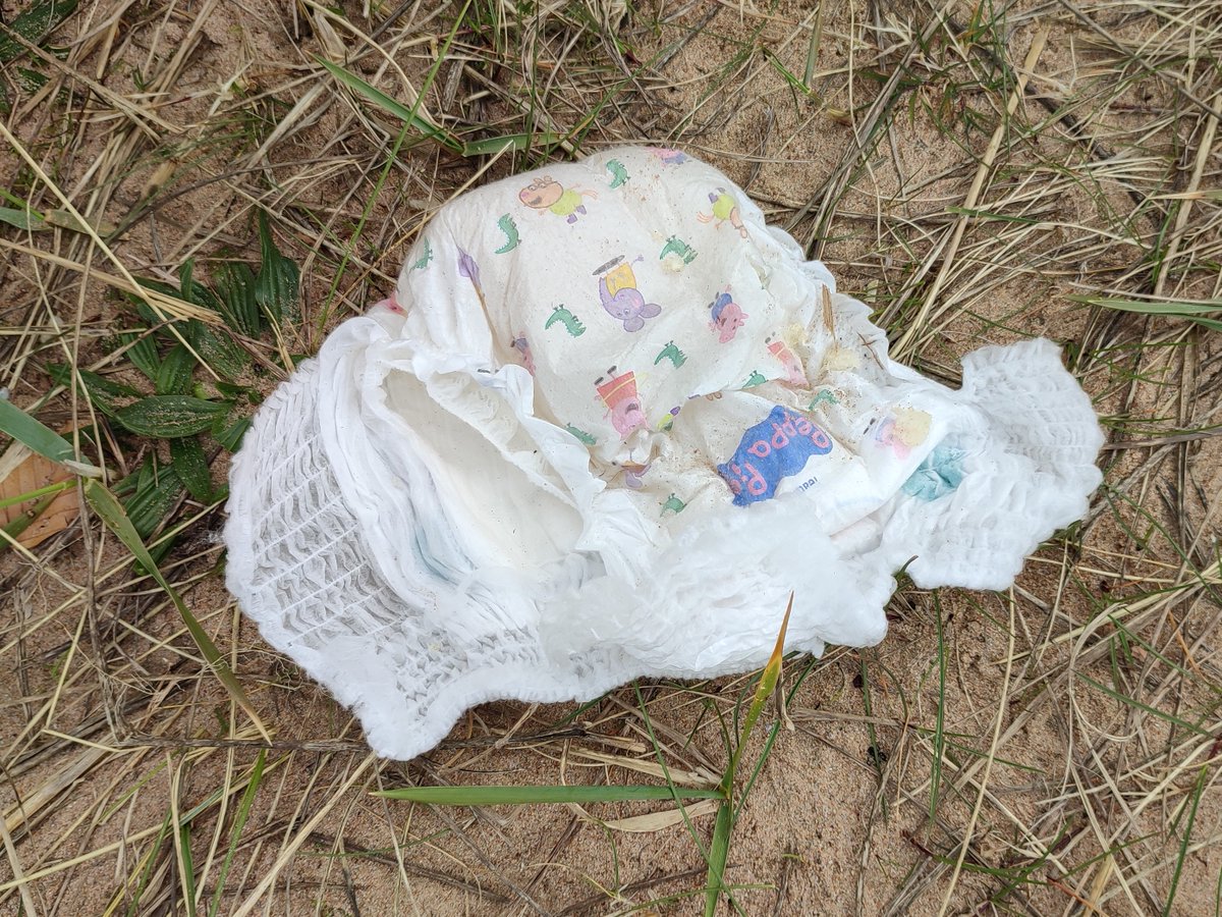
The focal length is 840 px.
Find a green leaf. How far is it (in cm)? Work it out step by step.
Position in the image: (543, 794)
Endpoints: (374, 794), (721, 794)
Size in the image = 721 − 374 = 347 px
True size ≈ 13.5 cm
Distance = focal length × true size ÷ size in the image = 840 × 13.5 ÷ 347 = 32.7 cm
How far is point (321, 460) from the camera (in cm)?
36.1
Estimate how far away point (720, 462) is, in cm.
38.7
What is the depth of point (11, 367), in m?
0.398
